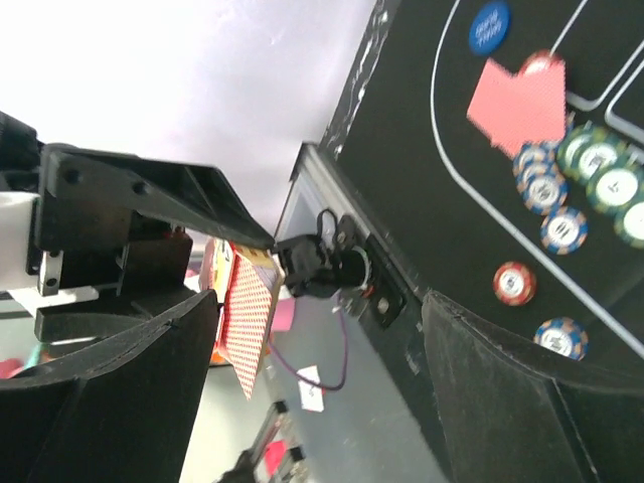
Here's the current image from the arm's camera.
How broad is the red chip at (x=515, y=282) in m? Reply in plain English.
=> Best guess: 0.040 metres.
From where this photo was taken, how far away is the red chip at (x=515, y=282) in m? Reply in plain English.
=> 0.386 metres from the camera.
